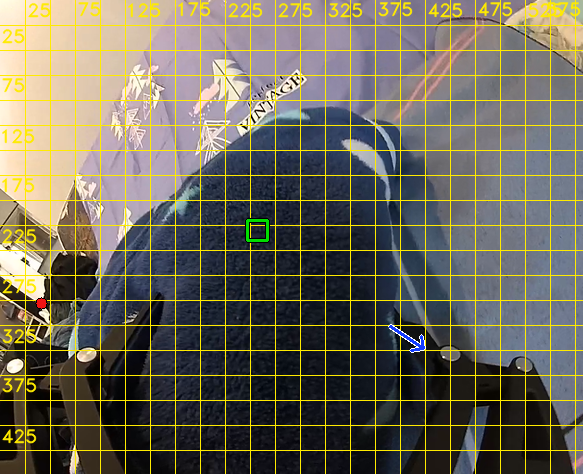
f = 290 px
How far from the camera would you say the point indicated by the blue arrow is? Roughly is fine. 0.08 metres
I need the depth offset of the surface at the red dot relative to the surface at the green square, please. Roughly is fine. 2.39 metres
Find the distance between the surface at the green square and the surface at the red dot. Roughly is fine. 3.98 metres
